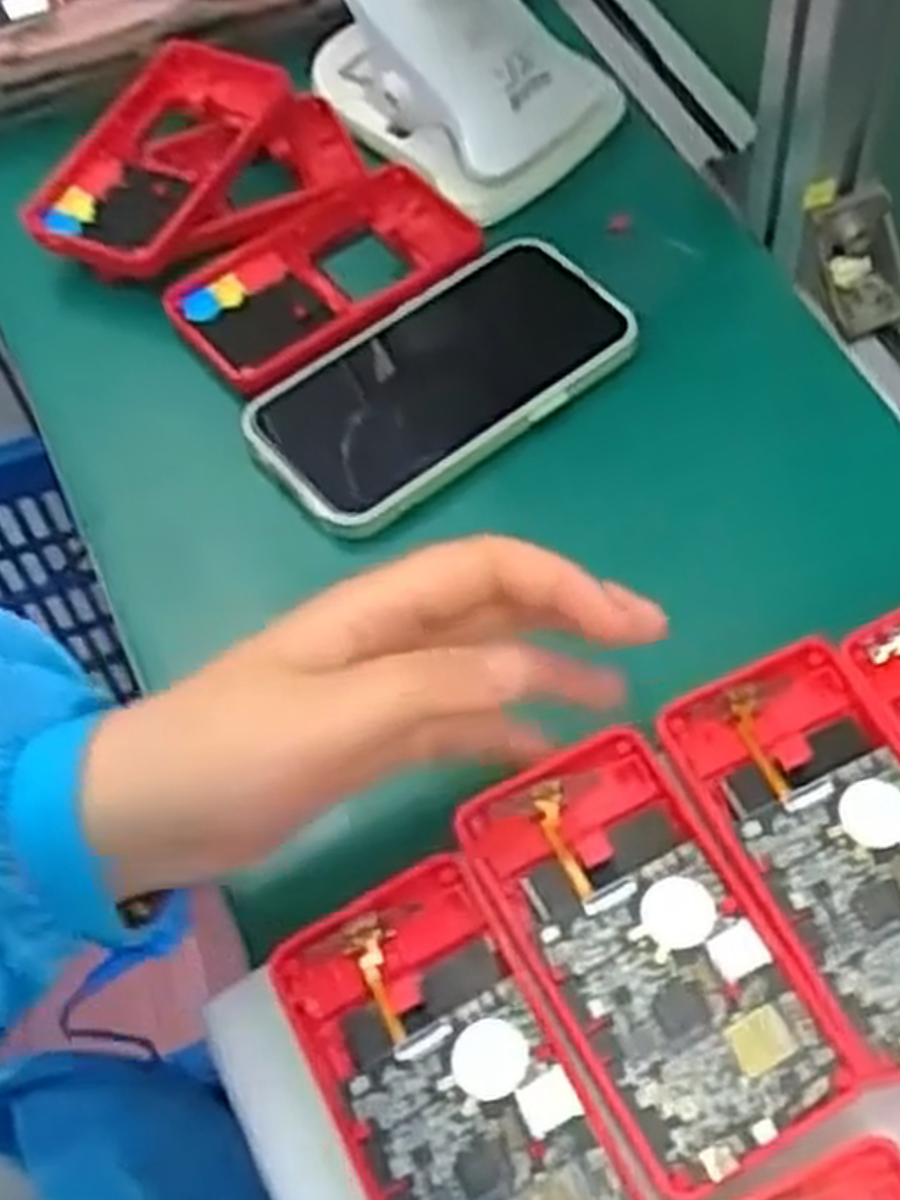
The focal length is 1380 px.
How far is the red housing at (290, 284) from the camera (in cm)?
55.7
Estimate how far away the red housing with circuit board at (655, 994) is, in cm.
37.5
